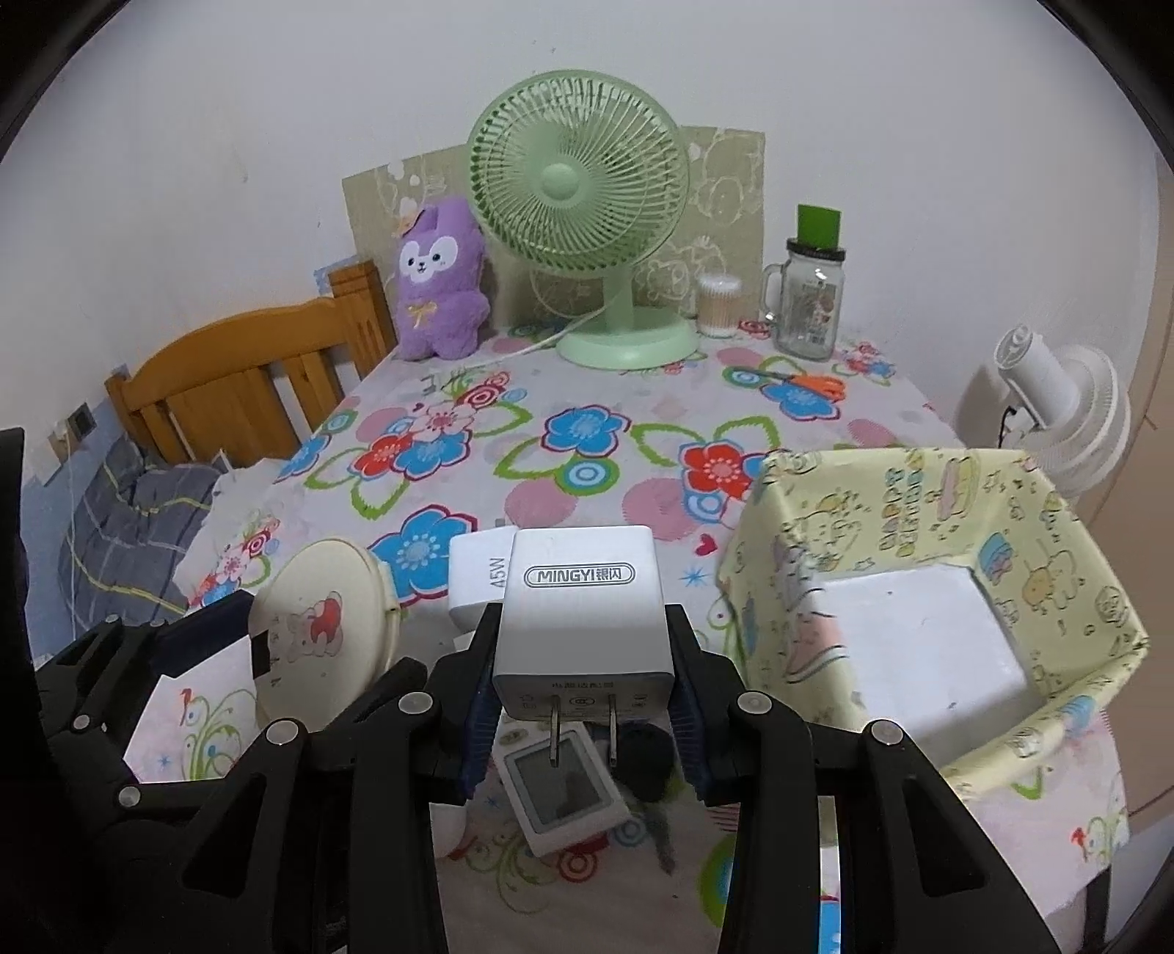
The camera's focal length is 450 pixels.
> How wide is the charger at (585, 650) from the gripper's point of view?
about 0.038m
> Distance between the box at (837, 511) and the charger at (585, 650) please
about 0.171m
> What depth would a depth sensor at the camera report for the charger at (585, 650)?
about 0.094m
